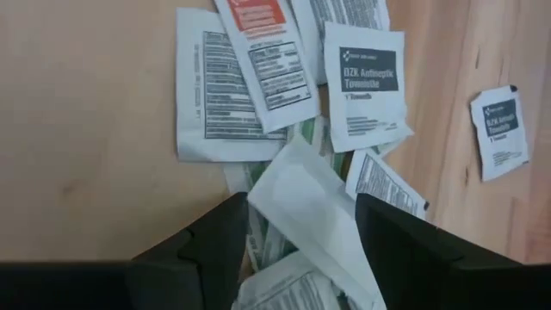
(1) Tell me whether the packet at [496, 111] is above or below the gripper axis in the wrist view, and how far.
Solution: up 1.9cm
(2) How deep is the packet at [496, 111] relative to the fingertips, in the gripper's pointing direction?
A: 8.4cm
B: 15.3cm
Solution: A: 8.4cm
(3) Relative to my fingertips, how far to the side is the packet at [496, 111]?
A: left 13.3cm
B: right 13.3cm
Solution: B: right 13.3cm
